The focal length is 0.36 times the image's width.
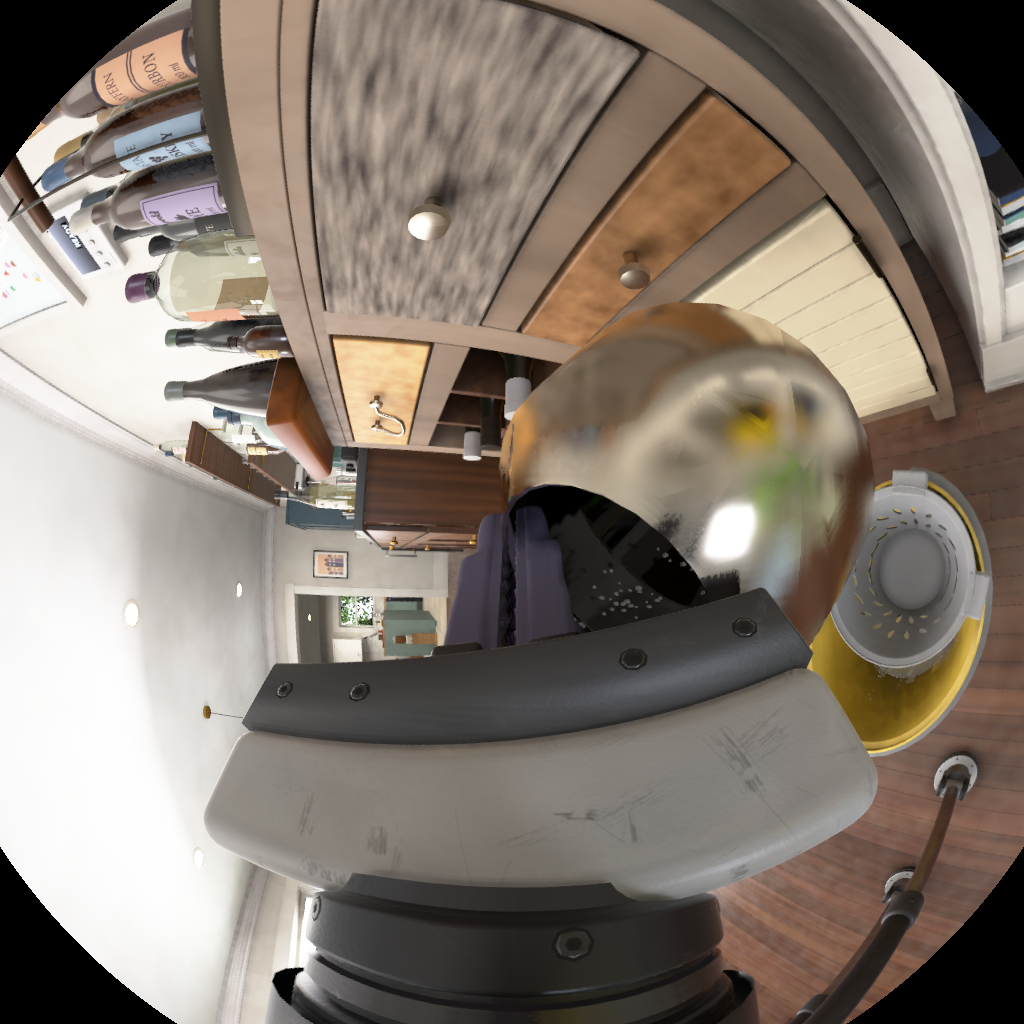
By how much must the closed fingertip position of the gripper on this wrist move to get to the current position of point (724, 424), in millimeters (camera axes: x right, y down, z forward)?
(42, -26, -87)

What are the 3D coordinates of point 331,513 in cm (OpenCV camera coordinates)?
(-193.5, 1.6, 363.4)

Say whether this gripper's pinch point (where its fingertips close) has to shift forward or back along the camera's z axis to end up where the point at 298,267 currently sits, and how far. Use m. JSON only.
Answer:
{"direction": "forward", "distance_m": 0.041}

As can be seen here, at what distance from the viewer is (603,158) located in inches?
4.92

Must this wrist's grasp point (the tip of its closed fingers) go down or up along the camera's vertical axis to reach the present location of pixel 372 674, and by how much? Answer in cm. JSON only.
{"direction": "down", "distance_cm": 2.4}

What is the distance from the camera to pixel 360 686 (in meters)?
0.062

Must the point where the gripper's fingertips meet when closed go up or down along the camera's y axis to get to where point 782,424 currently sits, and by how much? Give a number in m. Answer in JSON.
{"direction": "up", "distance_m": 0.027}

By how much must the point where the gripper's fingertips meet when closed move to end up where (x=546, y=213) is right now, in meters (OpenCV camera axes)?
(0.019, -0.187, 0.017)

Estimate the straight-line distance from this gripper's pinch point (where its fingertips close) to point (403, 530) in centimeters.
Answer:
80.4

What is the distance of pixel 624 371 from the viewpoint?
0.079m

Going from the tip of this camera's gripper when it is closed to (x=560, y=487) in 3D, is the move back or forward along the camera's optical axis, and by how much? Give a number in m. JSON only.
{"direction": "forward", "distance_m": 0.033}

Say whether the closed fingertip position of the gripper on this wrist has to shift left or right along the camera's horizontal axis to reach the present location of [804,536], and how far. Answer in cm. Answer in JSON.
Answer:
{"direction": "right", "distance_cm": 6.0}

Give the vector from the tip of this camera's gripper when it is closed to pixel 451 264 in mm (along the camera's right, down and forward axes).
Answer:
(-43, -176, 57)

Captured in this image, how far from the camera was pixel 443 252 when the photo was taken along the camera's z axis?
0.197m

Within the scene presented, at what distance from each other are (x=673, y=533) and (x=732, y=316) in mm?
73

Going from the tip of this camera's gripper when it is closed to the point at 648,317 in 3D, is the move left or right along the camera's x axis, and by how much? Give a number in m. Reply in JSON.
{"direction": "right", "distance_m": 0.041}

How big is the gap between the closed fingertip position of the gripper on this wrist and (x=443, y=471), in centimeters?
81.2

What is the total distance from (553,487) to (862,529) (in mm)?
136

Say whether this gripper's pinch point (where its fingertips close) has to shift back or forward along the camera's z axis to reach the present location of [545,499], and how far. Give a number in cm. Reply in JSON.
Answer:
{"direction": "forward", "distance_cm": 2.2}

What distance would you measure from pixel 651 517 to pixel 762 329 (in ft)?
0.229
